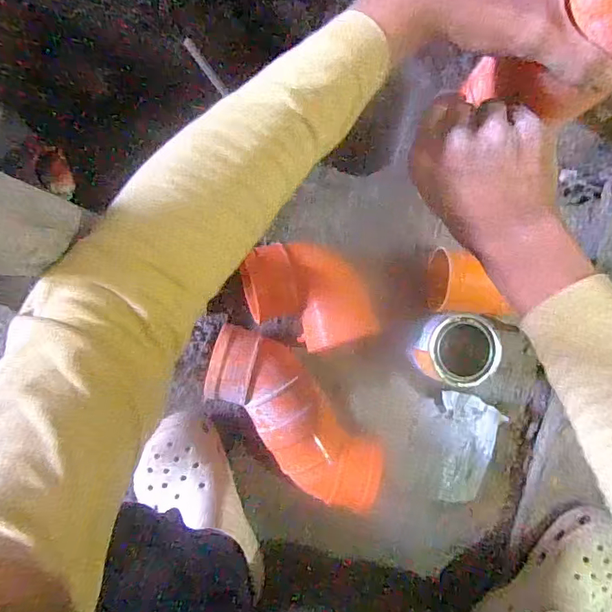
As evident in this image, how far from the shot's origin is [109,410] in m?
0.215

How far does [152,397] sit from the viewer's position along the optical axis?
0.781 ft

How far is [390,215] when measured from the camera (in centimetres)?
63.1

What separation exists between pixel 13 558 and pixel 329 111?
0.250 m

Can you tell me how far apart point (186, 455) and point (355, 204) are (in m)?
0.384

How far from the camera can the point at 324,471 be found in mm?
542

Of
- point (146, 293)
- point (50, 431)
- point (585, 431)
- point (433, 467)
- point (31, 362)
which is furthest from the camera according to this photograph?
point (433, 467)

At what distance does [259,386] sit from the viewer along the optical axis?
0.525 metres

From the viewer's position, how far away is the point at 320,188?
2.024 ft

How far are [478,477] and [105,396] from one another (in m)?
0.525

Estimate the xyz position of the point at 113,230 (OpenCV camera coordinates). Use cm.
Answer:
(-10.0, -3.9, 24.1)

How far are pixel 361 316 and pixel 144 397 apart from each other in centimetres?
37.6

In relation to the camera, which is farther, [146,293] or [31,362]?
[146,293]

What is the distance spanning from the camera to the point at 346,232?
60.8 cm

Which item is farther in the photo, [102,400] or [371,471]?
[371,471]

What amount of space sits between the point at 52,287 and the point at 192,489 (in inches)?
15.38

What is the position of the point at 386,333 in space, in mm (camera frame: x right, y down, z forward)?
(103, 36, 588)

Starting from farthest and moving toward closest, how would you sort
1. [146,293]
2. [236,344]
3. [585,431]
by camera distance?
[236,344] → [585,431] → [146,293]

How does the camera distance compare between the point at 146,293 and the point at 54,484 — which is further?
the point at 146,293

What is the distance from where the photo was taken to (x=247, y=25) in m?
0.652

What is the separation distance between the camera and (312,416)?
1.773 ft

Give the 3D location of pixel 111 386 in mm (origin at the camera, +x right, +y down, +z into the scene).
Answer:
(-92, 38, 219)

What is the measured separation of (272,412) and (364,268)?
20.7cm
